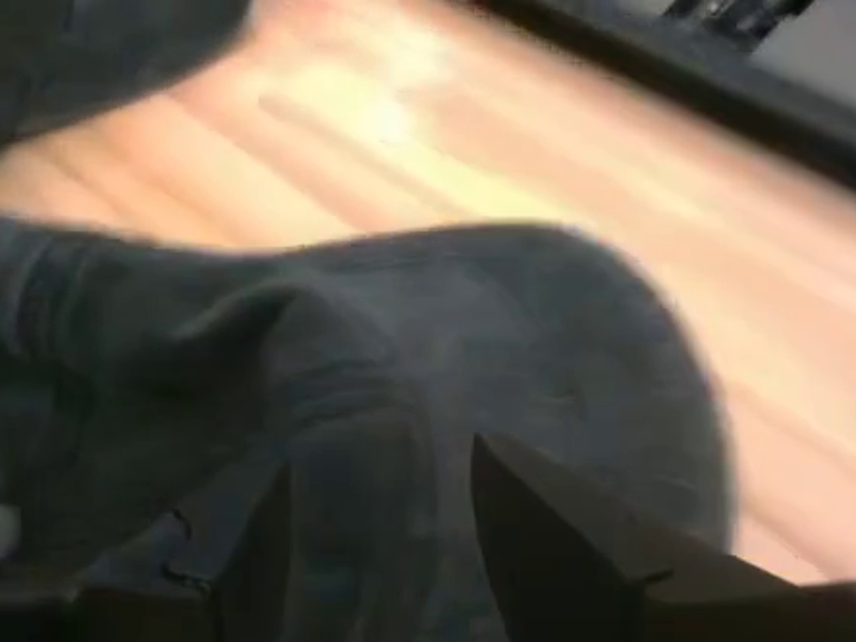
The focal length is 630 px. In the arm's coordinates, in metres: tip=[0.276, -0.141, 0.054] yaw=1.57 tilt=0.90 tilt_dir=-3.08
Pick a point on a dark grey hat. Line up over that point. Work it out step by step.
Dark grey hat: at (374, 481)
Where the gripper would land: (392, 538)
Gap right in the image ≈ -0.004 m
Gap up in the image ≈ 0.014 m
Image right, in the arm's axes = (cos(yaw), sin(yaw)) = (cos(1.57), sin(1.57)) = (0.001, 1.000)
Image up, in the arm's axes = (-sin(yaw), cos(yaw)) = (-1.000, 0.001)
Move = gap right × image right + gap up × image up = -0.004 × (0.001, 1.000) + 0.014 × (-1.000, 0.001) = (-0.014, -0.004) m
Goal = tip + move = (0.276, -0.141) + (-0.014, -0.004) = (0.262, -0.145) m
Length of the move = √((-0.014)² + (-0.004)²) = 0.015 m
Already lined up (within 0.02 m)? 0.015 < 0.02, so yes
